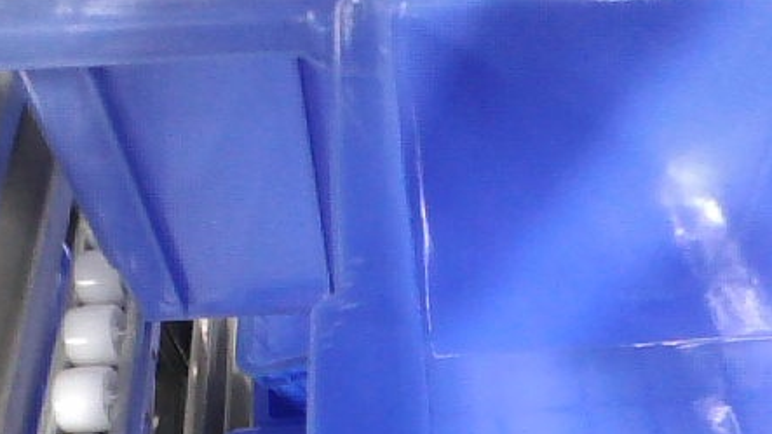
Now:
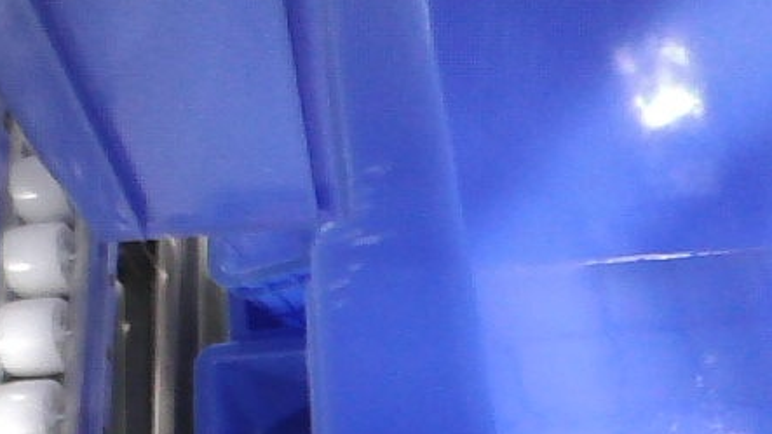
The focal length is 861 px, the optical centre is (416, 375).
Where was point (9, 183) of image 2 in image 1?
[73, 272]
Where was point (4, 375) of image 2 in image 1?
[58, 432]
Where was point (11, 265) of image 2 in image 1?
[69, 339]
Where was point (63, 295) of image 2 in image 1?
[112, 365]
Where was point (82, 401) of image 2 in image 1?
out of view
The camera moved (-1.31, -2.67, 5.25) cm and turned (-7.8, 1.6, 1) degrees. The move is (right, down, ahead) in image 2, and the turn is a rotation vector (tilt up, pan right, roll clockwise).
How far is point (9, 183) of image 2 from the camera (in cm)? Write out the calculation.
Match in image 1: (73, 272)
Lens distortion: small
Without the rotation = (73, 272) rotated by (7.8, -1.6, -1) degrees = (33, 155)
Shift in y = 155 − 183 = -28 px
Pixels from centre = 155 − 375 = -220 px
Depth = (focal length × move down − pixels from centre × move ahead) / shift = (861 × (-2.67) − (-220) × 5.25) / (-28) = (-2298.87 − (-1155)) / (-28) = -1143.87 / (-28) = 40.9 cm
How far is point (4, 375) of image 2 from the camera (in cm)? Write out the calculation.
Match in image 1: (58, 432)
Lens distortion: small
Without the rotation = (58, 432) rotated by (7.8, -1.6, -1) degrees = (30, 321)
Shift in y = 321 − 375 = -54 px
Pixels from centre = 321 − 375 = -54 px
Depth = (focal length × move down − pixels from centre × move ahead) / shift = (861 × (-2.67) − (-54) × 5.25) / (-54) = (-2298.87 − (-283.5)) / (-54) = -2015.37 / (-54) = 37.3 cm
